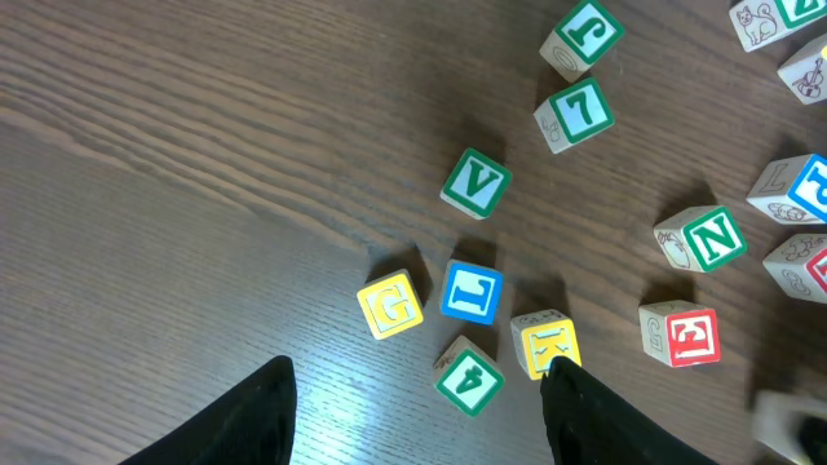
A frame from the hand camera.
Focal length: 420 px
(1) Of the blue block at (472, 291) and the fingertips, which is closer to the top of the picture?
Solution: The blue block at (472, 291) is closer to the top edge than the fingertips.
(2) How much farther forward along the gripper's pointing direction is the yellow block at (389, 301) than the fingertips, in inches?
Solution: Around 4.9 inches to go.
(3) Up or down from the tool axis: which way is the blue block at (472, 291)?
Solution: For pointing at the blue block at (472, 291), the required vertical shift in gripper coordinates is down.
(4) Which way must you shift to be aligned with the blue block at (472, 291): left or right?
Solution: Should be right.
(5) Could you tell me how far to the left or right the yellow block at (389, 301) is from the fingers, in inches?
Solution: 0.6 inches to the left to line up with the yellow block at (389, 301).
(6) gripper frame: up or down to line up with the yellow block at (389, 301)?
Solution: For pointing at the yellow block at (389, 301), the required vertical shift in the gripper's frame is down.
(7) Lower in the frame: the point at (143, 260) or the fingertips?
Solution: The fingertips are lower in the frame.
